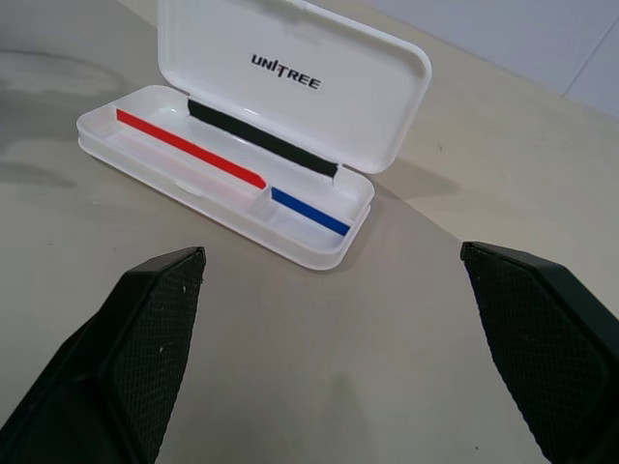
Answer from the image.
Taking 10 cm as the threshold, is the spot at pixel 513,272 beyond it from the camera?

nope

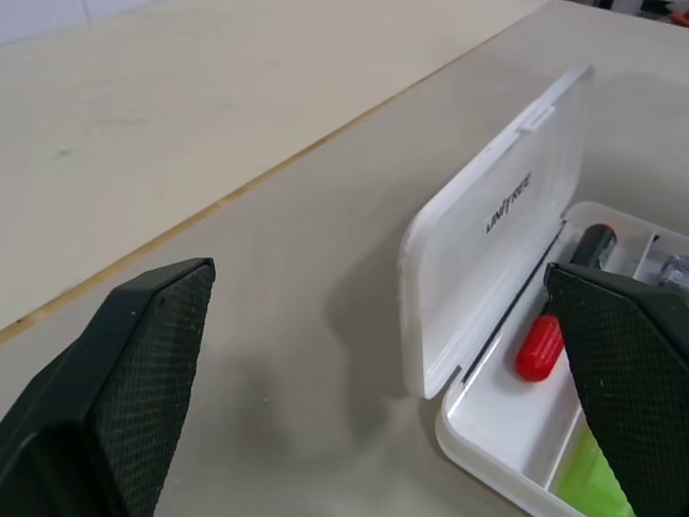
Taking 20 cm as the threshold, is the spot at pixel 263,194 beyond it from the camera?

yep

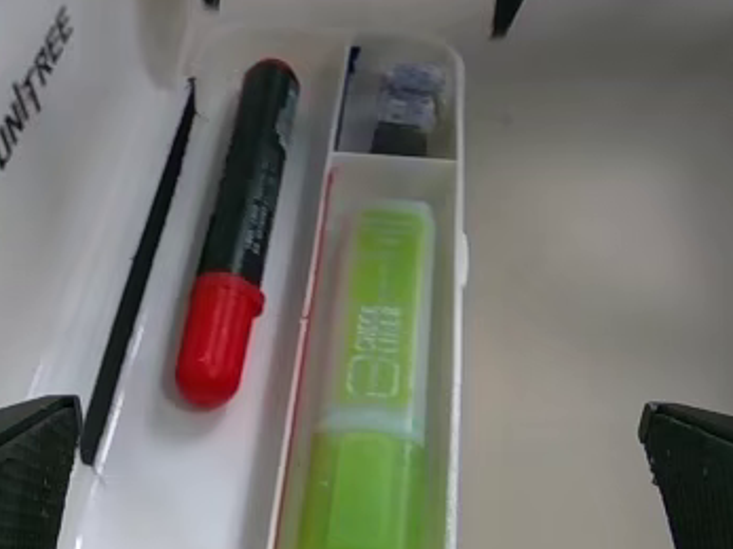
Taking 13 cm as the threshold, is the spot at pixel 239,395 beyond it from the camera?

yep

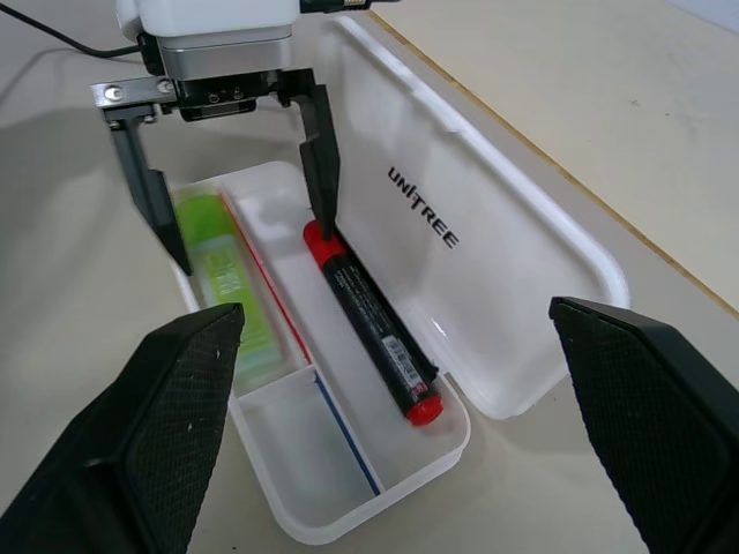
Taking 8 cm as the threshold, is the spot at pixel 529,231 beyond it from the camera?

yep

